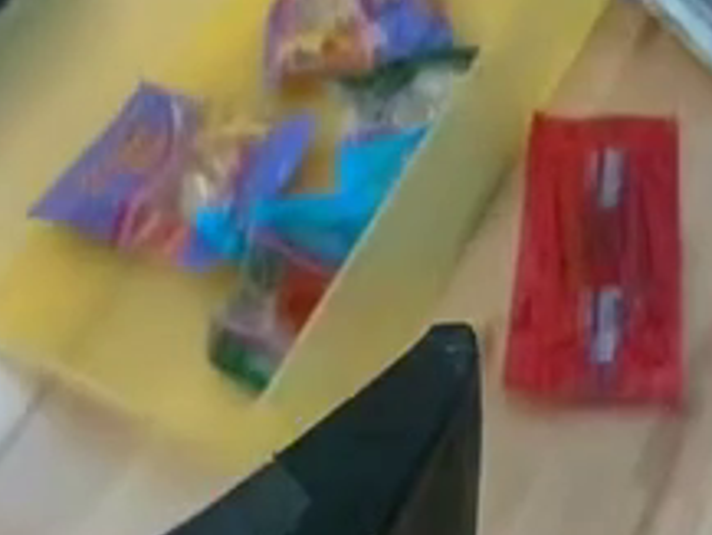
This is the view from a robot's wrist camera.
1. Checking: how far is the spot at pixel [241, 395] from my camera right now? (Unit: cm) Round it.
I'd estimate 36 centimeters.
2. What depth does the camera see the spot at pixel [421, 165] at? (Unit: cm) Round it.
About 31 centimeters from the camera.
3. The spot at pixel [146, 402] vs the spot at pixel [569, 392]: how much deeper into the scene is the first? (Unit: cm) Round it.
I'd say 5 centimeters.
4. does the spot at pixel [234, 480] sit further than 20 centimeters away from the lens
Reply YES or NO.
YES.
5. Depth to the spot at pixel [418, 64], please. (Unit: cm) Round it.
It's roughly 40 centimeters from the lens.
